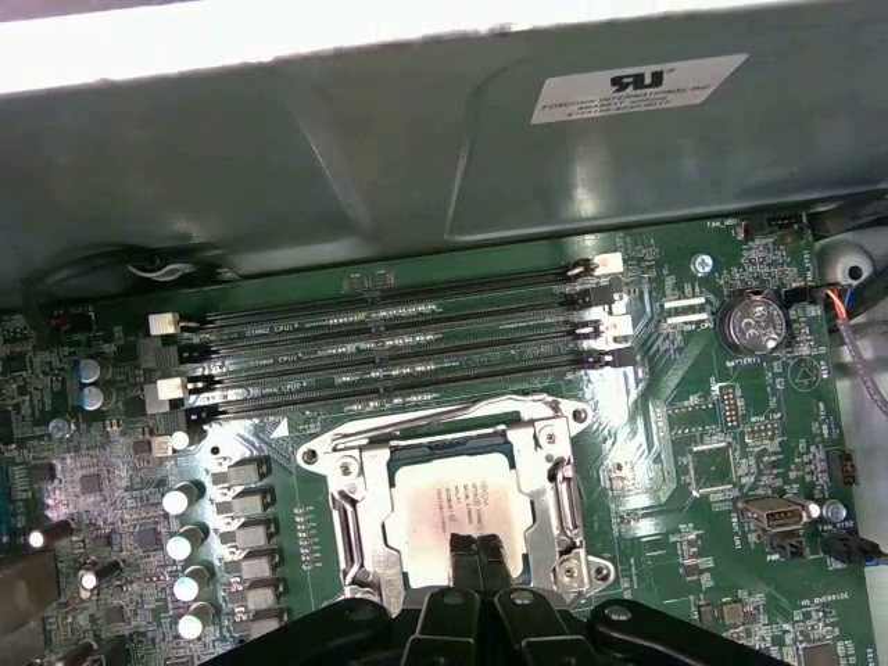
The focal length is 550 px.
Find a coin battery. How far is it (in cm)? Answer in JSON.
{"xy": [749, 323], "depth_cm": 19.1}
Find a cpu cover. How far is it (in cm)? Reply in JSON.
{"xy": [562, 489], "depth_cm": 18.5}
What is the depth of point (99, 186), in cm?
10.0
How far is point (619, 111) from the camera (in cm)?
9.3
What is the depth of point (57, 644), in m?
0.183
